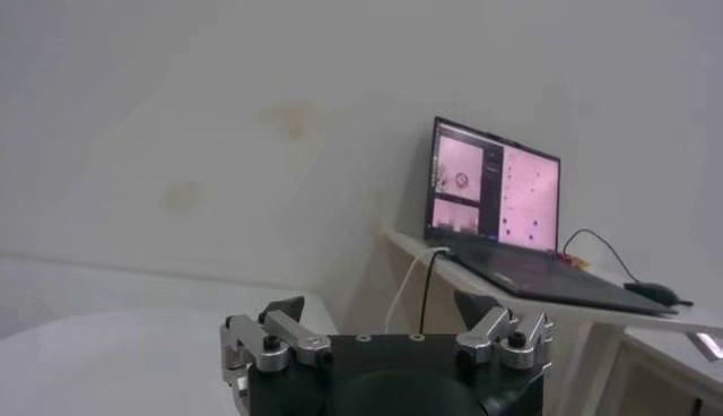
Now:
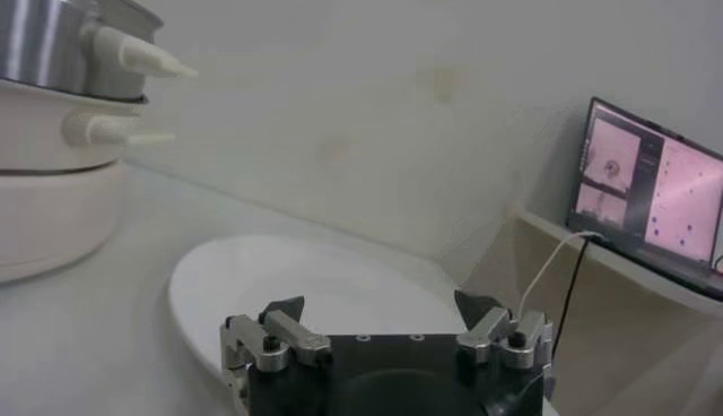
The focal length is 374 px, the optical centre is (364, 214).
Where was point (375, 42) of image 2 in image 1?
[212, 84]
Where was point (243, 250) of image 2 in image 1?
[48, 337]
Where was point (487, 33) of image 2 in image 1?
[327, 66]
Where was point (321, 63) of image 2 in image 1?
[155, 111]
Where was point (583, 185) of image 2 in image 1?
[436, 200]
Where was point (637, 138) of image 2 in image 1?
[480, 149]
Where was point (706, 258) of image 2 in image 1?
[552, 247]
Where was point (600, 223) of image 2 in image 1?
[456, 232]
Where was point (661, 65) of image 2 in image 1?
[491, 82]
